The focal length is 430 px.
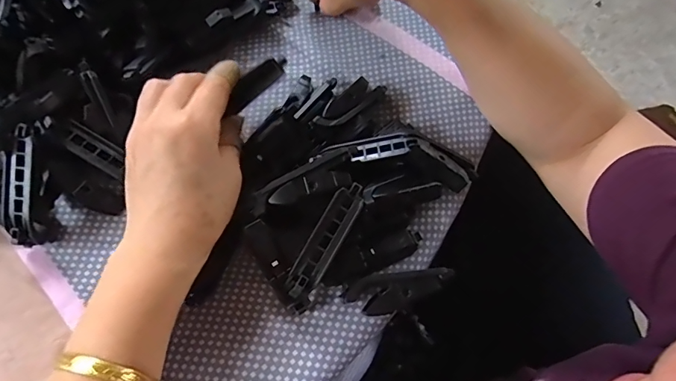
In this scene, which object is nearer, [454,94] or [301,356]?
[301,356]

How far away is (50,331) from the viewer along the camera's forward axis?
0.27m

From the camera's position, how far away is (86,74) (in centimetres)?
28.0

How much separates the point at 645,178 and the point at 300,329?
0.24m

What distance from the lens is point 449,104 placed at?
13.40 inches

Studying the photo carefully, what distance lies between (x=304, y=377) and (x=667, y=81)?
161.3 cm

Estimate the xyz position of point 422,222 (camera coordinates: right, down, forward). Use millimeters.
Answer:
(60, 22, 308)

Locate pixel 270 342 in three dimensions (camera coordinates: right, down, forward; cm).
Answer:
(-4.2, 9.5, 27.3)

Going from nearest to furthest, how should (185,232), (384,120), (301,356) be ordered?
1. (185,232)
2. (301,356)
3. (384,120)

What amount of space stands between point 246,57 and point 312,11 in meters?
0.07

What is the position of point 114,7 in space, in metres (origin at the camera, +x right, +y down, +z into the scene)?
(-0.156, -0.128, 0.304)

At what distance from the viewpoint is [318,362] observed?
27.0cm

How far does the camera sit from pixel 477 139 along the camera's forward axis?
1.090 feet

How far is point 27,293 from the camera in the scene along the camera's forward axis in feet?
0.89

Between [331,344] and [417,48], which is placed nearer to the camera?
[331,344]

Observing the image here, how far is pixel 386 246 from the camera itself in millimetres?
279

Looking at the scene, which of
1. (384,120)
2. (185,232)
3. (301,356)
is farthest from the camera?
(384,120)

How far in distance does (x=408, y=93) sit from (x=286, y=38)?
0.11m

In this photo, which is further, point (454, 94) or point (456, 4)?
point (454, 94)

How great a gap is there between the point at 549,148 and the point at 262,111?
0.22 metres

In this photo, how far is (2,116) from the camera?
0.27 meters

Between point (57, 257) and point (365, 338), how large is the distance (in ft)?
0.69

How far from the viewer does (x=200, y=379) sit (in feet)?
0.86
